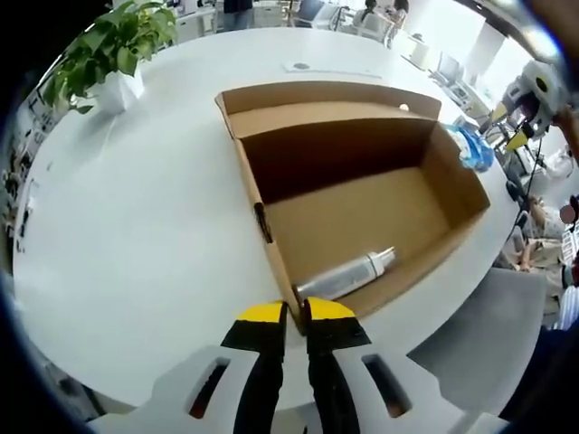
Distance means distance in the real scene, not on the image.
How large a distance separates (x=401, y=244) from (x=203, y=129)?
33.5 cm

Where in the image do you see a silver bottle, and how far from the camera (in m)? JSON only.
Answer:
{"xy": [348, 276], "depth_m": 0.169}

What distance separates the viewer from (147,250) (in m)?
0.179

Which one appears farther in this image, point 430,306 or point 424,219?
point 424,219

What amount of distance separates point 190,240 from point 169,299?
0.075m

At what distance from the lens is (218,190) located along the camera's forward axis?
0.221 meters

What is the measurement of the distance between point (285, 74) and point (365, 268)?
1.382 ft

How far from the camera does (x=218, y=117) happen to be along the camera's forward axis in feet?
0.892

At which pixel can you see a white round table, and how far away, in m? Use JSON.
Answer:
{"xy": [136, 226], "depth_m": 0.187}

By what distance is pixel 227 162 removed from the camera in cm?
23.8

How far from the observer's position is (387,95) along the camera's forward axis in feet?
0.935

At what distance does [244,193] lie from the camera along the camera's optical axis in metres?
0.222

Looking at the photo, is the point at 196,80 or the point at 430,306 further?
the point at 196,80

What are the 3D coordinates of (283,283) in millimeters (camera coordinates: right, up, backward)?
(-8, -40, -106)

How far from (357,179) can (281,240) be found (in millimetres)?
131

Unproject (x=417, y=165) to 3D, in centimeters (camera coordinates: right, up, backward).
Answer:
(20.9, 8.5, -27.6)

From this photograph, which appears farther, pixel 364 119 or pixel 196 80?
pixel 196 80

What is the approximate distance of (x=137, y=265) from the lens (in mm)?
169

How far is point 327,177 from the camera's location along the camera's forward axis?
239 millimetres
